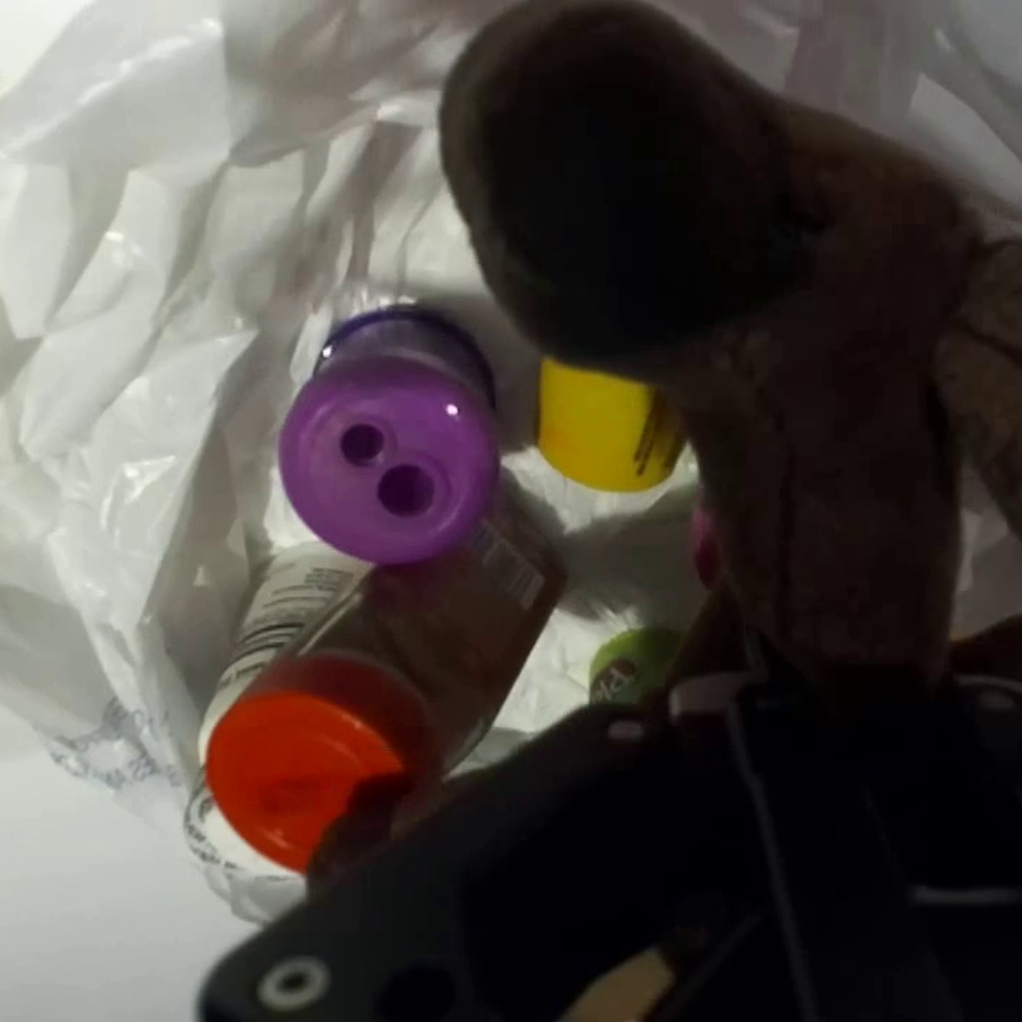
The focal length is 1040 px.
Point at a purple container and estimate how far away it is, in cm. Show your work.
Pixel: (388, 442)
Edges: (304, 387), (494, 488)
Size in the image = sqrt((494 - 304)^2 + (488 - 387)^2) = 215 px
Actual size ≈ 4.4 cm
Depth = focal length * actual size / size in the image = 1040 * 4.4 / 215 = 21.3 cm
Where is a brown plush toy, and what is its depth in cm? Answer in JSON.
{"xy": [735, 253], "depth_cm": 10.4}
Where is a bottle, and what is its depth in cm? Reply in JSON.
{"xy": [369, 704], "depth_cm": 19.3}
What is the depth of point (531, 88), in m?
0.096
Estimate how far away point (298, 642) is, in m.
0.208
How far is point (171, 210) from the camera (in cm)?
19.5
